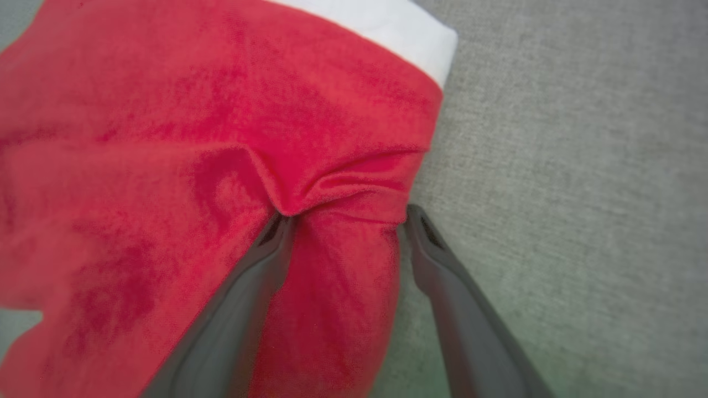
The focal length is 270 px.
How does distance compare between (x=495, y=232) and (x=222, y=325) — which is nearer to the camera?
(x=222, y=325)

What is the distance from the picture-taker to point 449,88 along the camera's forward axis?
0.355ft

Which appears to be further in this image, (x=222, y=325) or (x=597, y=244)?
(x=597, y=244)

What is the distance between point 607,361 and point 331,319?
0.09m

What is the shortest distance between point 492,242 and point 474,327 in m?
0.04

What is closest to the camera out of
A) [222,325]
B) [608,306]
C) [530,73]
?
[222,325]

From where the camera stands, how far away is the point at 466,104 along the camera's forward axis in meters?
0.10

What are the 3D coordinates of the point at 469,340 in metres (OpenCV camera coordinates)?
(0.026, 0.033, 0.060)

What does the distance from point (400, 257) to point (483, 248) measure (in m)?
0.03

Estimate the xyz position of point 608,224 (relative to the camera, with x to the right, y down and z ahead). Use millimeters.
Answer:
(85, 10, 87)

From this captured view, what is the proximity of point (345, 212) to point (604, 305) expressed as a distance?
0.09 m

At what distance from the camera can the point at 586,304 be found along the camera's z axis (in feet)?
0.28

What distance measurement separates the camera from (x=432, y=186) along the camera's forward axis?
101 millimetres

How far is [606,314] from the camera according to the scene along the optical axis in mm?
82

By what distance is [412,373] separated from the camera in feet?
0.30

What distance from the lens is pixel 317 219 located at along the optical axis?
0.329 ft

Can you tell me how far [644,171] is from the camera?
88 mm

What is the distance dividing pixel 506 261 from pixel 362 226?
1.98 inches

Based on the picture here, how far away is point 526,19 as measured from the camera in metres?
0.11

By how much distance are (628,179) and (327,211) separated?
0.343ft

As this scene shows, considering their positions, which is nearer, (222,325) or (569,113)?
(222,325)

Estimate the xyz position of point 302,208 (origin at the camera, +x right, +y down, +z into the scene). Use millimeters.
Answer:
(-18, 4, 97)

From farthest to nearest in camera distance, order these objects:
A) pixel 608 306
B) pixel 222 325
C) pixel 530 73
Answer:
1. pixel 530 73
2. pixel 608 306
3. pixel 222 325
